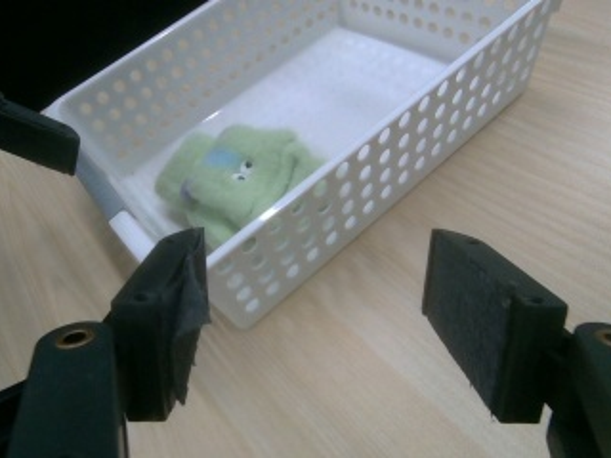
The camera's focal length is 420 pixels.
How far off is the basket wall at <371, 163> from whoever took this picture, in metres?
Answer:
I'd say 0.218 metres.
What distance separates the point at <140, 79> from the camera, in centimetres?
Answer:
31.6 centimetres.
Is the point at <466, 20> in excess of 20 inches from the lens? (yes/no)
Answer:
No
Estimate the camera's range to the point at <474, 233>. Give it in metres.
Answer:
Its depth is about 0.250 metres.
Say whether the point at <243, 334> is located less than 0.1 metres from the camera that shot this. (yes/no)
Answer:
No
